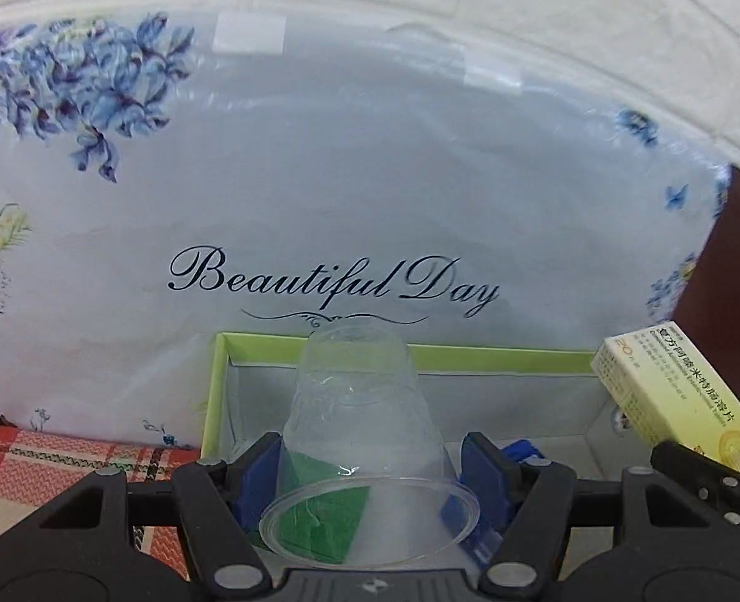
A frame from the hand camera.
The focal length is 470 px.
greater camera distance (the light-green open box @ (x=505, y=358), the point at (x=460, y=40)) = light-green open box @ (x=505, y=358)
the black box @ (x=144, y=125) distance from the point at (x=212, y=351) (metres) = not in frame
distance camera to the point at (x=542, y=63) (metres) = 0.200
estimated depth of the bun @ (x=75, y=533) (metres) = not in the image
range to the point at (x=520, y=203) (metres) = 0.220
